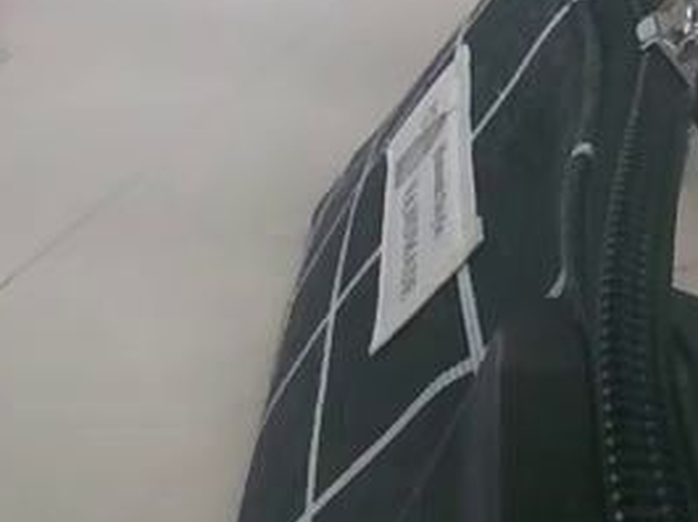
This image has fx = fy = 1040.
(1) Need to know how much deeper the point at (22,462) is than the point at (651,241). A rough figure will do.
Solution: 159 mm
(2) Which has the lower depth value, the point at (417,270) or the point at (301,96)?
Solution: the point at (417,270)
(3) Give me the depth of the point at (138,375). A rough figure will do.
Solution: 254 mm
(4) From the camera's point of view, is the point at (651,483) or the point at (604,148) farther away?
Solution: the point at (604,148)
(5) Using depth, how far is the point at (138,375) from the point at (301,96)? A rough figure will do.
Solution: 142 mm
